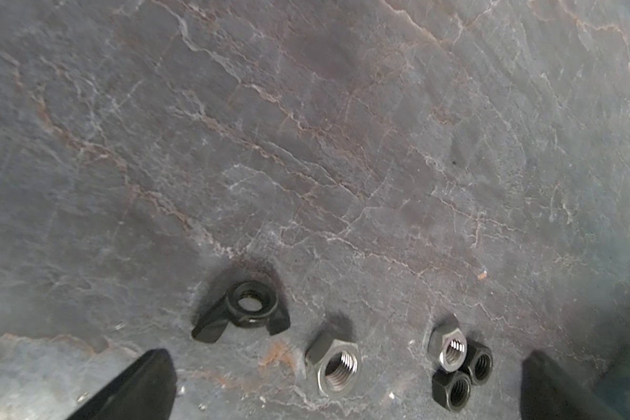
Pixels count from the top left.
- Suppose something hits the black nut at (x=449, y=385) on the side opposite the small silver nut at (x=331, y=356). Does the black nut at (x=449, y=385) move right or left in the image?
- left
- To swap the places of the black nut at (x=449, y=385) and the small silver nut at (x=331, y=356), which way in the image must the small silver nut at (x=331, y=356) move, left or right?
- right
